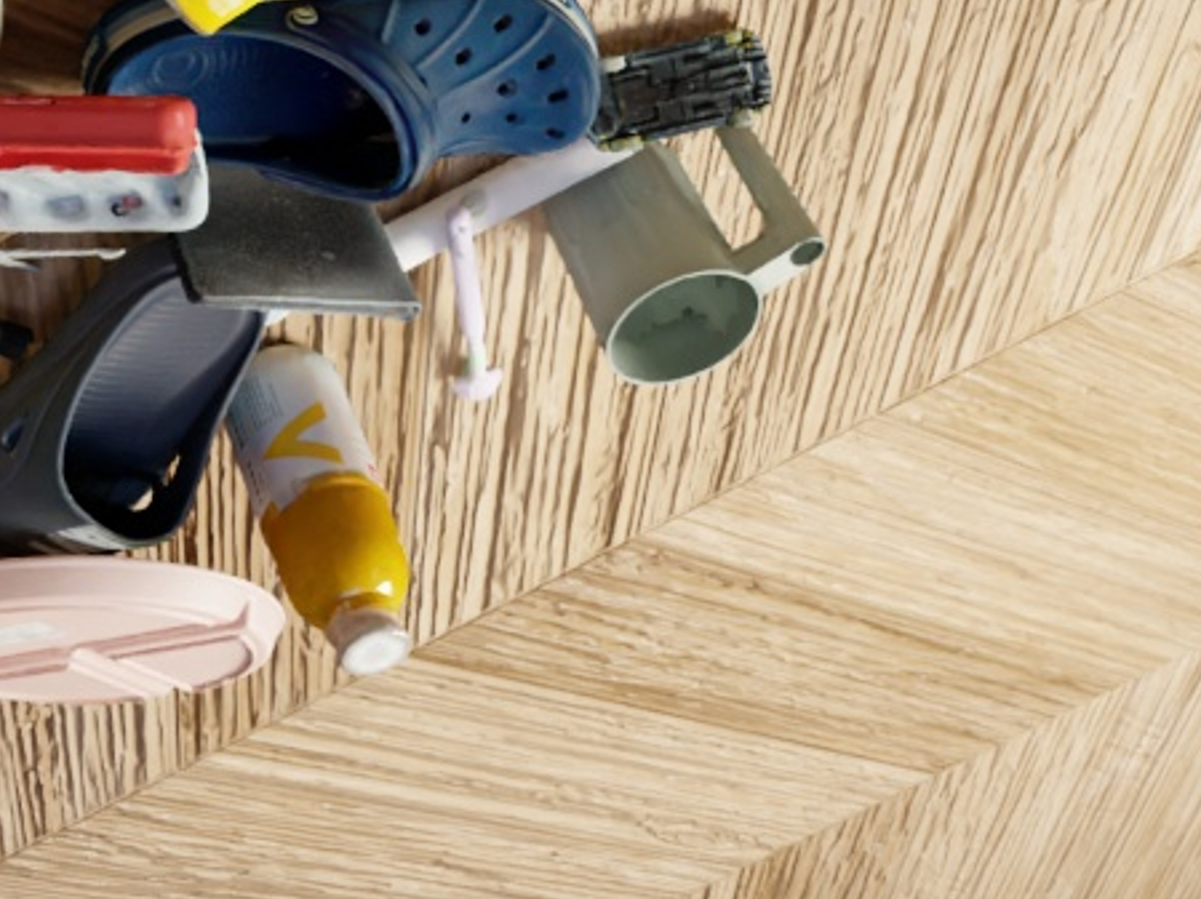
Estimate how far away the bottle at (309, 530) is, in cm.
126.0
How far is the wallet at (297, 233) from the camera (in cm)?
117.5
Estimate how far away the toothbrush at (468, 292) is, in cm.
128.5
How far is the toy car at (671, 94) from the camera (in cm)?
121.4
